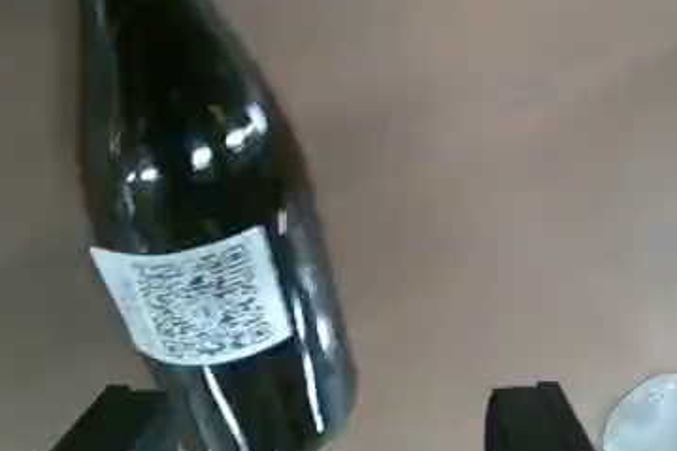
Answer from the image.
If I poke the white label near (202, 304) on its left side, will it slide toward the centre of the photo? yes
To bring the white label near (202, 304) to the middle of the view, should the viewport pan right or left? left
